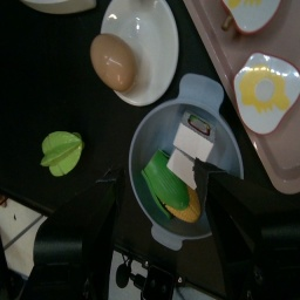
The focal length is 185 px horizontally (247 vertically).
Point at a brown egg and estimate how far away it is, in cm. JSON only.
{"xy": [113, 61], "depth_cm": 21.2}
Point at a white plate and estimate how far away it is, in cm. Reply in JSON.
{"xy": [156, 47], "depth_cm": 22.7}
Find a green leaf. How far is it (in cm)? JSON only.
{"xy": [59, 150], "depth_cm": 29.5}
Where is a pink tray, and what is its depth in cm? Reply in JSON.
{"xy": [275, 146], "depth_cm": 21.1}
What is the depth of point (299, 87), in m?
0.168
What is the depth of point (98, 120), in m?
0.296
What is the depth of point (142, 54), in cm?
23.6
